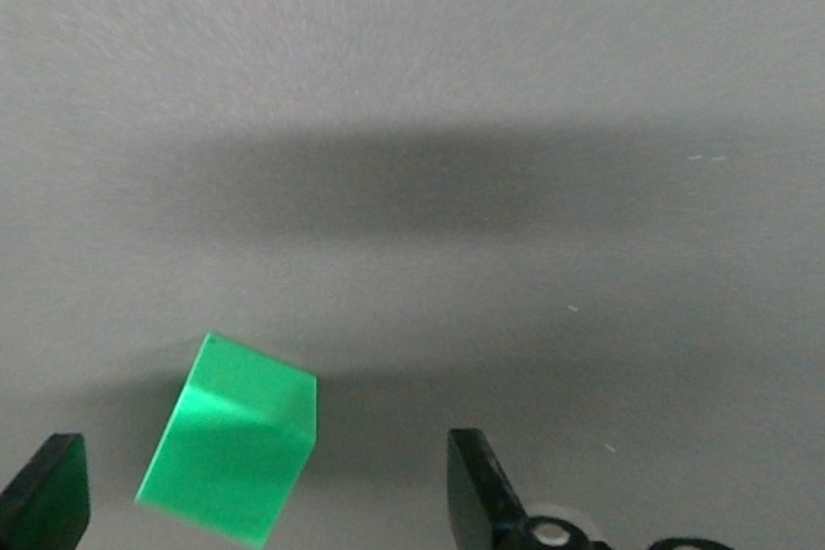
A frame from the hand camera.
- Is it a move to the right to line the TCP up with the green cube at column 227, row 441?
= no
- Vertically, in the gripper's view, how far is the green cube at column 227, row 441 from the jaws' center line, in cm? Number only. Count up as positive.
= +0.9
